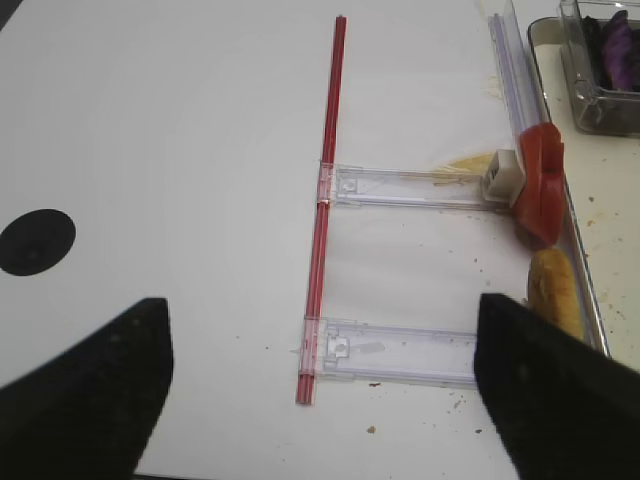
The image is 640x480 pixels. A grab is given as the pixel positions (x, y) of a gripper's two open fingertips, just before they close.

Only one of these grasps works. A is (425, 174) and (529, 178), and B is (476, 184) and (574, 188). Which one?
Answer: B

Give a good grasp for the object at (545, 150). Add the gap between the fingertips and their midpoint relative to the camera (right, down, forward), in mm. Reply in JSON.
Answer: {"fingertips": [[480, 189], [576, 179]], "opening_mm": 71, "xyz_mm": [151, -23, 358]}

